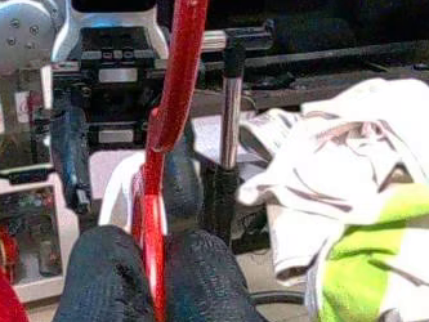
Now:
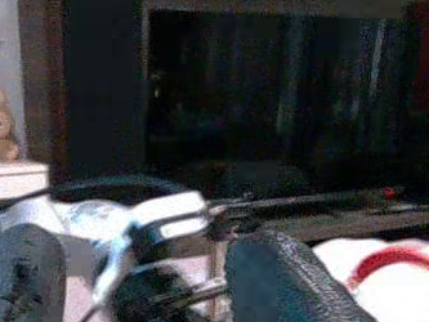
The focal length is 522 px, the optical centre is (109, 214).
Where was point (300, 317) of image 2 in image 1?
on the gripper
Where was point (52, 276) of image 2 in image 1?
on the gripper
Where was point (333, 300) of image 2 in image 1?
on the gripper
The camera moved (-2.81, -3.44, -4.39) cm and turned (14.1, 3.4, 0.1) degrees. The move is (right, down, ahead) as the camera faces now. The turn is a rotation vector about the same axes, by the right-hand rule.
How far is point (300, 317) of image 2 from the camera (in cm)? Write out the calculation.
Same point in image 1: it moves with the camera, so can't triangulate
Estimated depth: about 7.0 cm
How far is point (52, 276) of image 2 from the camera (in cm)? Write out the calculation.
Same point in image 1: it moves with the camera, so can't triangulate
Estimated depth: about 8.7 cm
